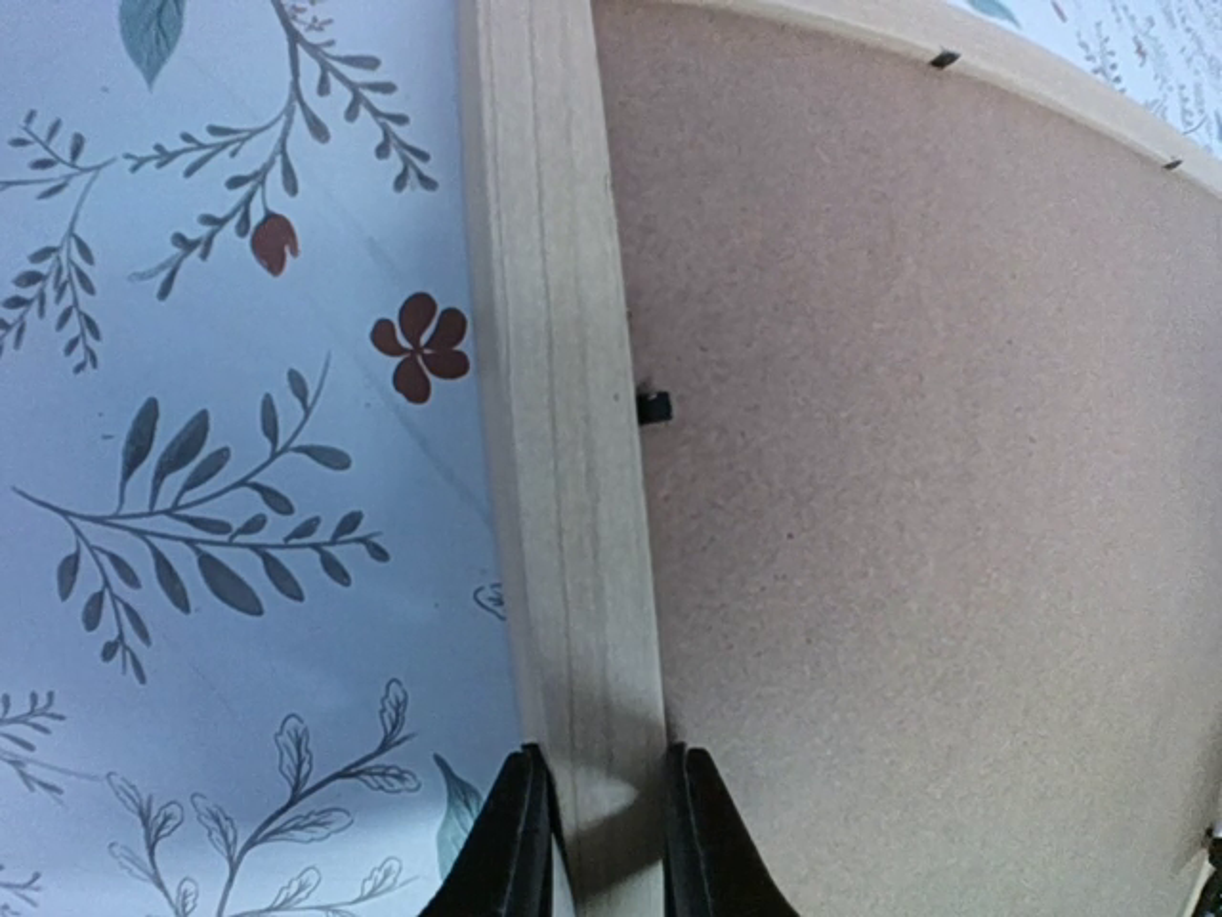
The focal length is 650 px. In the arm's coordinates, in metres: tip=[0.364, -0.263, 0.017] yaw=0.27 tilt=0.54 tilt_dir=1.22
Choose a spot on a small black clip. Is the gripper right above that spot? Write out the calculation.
Small black clip: at (655, 409)
Where the gripper would land: (582, 745)
Gap right in the picture ≈ 0.013 m
Gap up in the picture ≈ 0.058 m
Picture right, in the arm's axes = (cos(yaw), sin(yaw)) = (cos(0.27), sin(0.27)) = (0.964, 0.267)
Picture up, in the arm's axes = (-sin(yaw), cos(yaw)) = (-0.267, 0.964)
Move = gap right × picture right + gap up × picture up = 0.013 × (0.964, 0.267) + 0.058 × (-0.267, 0.964) = (-0.003, 0.059) m
Goal = tip + move = (0.364, -0.263) + (-0.003, 0.059) = (0.361, -0.204) m
Distance to move = √((-0.003)² + 0.059²) = 0.059 m
Lined up (within 0.02 m)? 0.059 ≥ 0.02, so no
